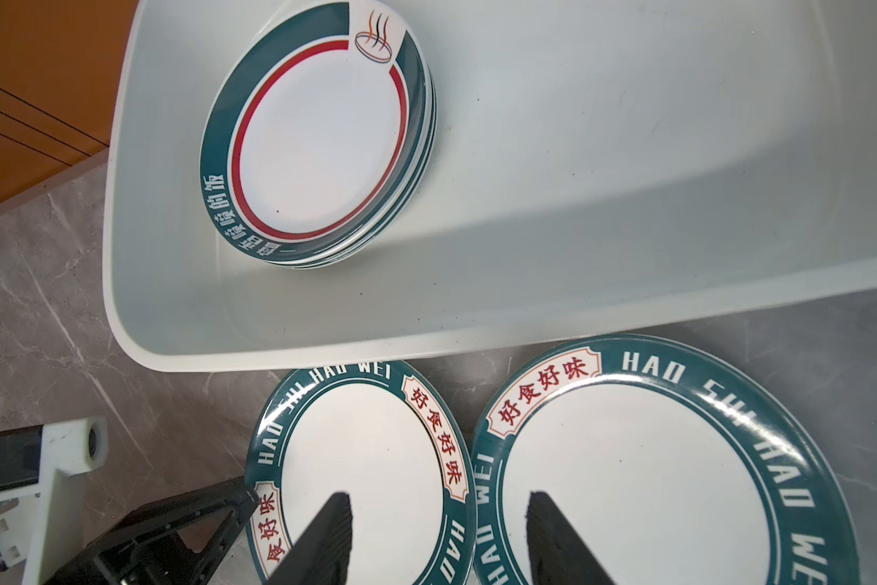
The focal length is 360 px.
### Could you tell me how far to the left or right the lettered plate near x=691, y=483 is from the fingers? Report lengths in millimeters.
Approximately 140 millimeters to the right.

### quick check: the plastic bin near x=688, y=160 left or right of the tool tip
Right, I think.

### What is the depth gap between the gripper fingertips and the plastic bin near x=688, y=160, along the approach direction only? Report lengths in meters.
0.166 meters in the pointing direction.

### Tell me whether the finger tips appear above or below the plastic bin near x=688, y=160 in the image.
In the image, the finger tips are below the plastic bin near x=688, y=160.

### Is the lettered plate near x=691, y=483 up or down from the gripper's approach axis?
Move the gripper down.

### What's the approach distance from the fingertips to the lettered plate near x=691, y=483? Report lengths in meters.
Approx. 0.070 meters.

